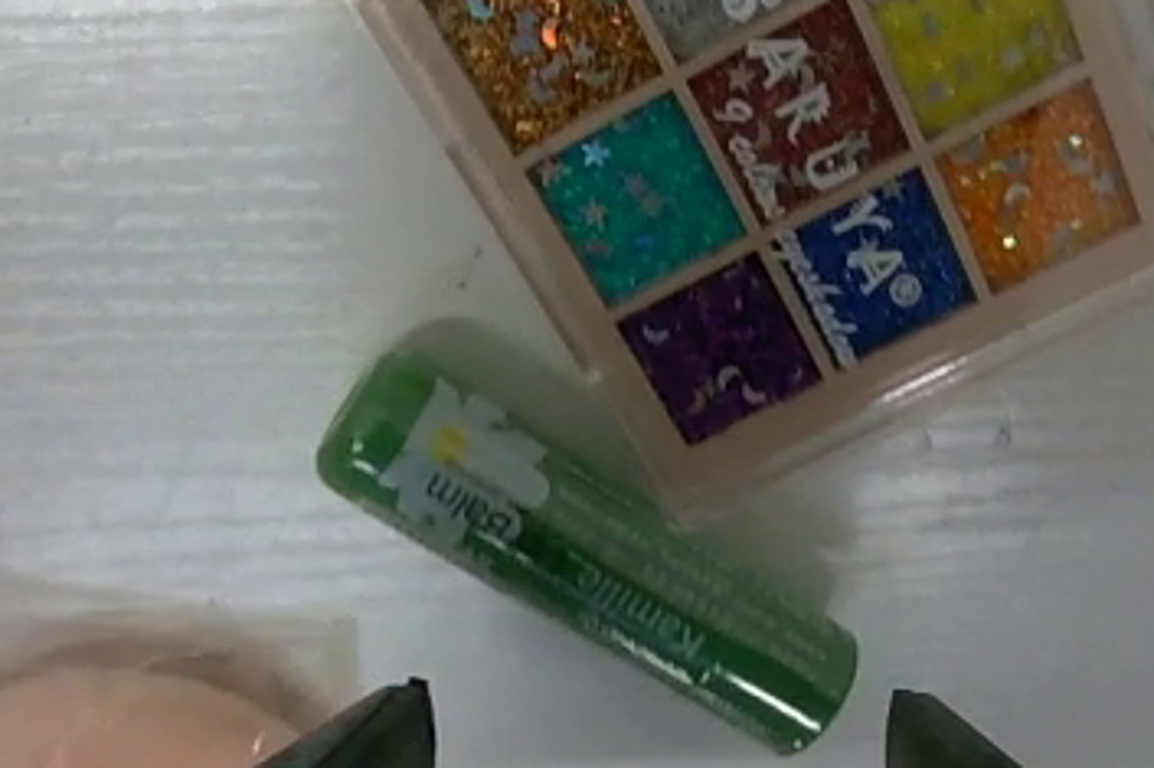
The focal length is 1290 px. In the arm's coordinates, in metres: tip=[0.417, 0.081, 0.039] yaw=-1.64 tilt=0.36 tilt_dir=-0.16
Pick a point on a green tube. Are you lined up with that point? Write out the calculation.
Green tube: pixel (423, 452)
Spot straight below the gripper: (652, 689)
Gap right in the image ≈ -0.024 m
Gap up in the image ≈ 0.031 m
Image right, in the arm's axes = (cos(yaw), sin(yaw)) = (cos(-1.64), sin(-1.64)) = (-0.069, -0.998)
Image up, in the arm's axes = (-sin(yaw), cos(yaw)) = (0.998, -0.069)
Move = gap right × image right + gap up × image up = -0.024 × (-0.069, -0.998) + 0.031 × (0.998, -0.069) = (0.033, 0.022) m
New position = tip + move = (0.417, 0.081) + (0.033, 0.022) = (0.450, 0.103) m
Length of the move = √(0.033² + 0.022²) = 0.040 m
Lined up (within 0.02 m)? 0.040 ≥ 0.02, so no
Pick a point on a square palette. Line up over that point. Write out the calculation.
Square palette: pixel (799, 76)
Spot straight below the gripper: (652, 689)
Gap right in the image ≈ 0.016 m
Gap up in the image ≈ 0.069 m
Image right, in the arm's axes = (cos(yaw), sin(yaw)) = (cos(-1.64), sin(-1.64)) = (-0.069, -0.998)
Image up, in the arm's axes = (-sin(yaw), cos(yaw)) = (0.998, -0.069)
Move = gap right × image right + gap up × image up = 0.016 × (-0.069, -0.998) + 0.069 × (0.998, -0.069) = (0.068, -0.021) m
New position = tip + move = (0.417, 0.081) + (0.068, -0.021) = (0.485, 0.060) m
Length of the move = √(0.068² + (-0.021)²) = 0.071 m
Lined up already (within 0.02 m)? 0.071 ≥ 0.02, so no
